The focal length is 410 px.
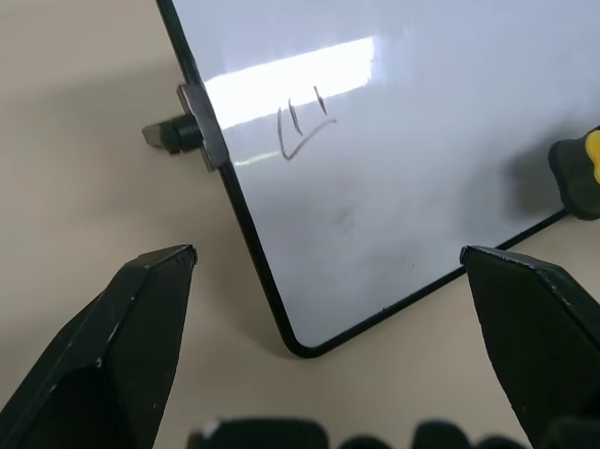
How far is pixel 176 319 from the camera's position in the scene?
3.55 inches

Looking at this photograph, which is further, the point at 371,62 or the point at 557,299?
the point at 371,62

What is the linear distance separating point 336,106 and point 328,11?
4.1 centimetres

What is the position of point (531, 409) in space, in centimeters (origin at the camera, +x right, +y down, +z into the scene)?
(4.4, 3.5, 7.6)

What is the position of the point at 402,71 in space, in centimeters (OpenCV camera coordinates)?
(4.9, -7.3, 19.2)

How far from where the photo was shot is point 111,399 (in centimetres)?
6.1

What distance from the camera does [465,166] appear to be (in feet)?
0.683

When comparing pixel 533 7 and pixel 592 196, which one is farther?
pixel 533 7

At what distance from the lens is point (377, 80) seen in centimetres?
18.7

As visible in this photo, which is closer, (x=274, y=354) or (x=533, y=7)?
(x=274, y=354)

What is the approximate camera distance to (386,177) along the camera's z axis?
19.1 cm

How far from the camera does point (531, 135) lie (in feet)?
0.740

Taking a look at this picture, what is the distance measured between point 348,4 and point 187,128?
93mm

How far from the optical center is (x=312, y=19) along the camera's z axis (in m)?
0.174

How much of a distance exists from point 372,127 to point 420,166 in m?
0.032

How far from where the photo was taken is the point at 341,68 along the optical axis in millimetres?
180

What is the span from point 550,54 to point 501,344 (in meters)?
0.213

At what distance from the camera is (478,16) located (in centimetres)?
20.8

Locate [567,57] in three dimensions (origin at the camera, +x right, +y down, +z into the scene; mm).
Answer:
(157, -98, 235)

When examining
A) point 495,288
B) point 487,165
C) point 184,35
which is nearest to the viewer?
point 495,288

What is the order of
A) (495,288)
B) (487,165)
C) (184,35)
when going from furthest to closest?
(487,165) > (184,35) > (495,288)

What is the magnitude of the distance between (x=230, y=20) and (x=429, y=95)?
100 millimetres

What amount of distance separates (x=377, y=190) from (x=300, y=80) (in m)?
0.061
